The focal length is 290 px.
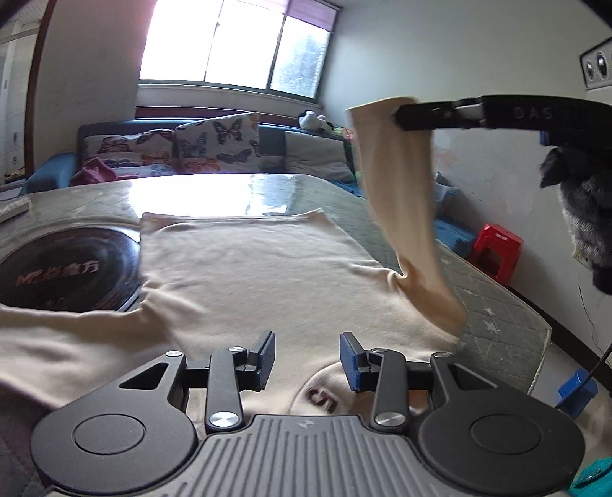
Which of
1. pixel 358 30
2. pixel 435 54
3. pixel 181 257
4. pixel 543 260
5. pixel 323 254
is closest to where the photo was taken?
pixel 181 257

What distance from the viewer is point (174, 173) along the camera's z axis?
1.61 m

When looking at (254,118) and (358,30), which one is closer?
(254,118)

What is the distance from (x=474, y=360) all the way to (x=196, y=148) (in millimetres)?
1940

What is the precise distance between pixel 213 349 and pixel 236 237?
7.75 inches

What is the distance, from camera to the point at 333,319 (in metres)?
0.27

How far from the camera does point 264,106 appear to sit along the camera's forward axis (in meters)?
2.69

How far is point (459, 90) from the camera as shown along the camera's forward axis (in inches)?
69.79

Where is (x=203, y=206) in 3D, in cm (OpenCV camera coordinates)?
(-17.8, -10.5, 45.5)

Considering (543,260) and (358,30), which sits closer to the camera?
(543,260)

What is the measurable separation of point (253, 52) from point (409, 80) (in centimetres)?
164.3

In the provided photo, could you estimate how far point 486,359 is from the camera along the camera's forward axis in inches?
10.12

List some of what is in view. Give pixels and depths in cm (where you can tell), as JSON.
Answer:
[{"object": "sofa", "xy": [52, 173]}, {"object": "cream sweater", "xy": [260, 268], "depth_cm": 31.6}, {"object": "bench", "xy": [493, 306], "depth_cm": 36.1}]

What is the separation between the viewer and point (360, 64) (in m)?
2.48

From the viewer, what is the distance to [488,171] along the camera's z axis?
178.4 cm

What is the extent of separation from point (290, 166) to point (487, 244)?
1.60 metres

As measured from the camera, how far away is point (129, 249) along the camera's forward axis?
304 mm

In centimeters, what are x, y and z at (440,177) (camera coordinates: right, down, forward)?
(103.8, -71.1, 200.1)
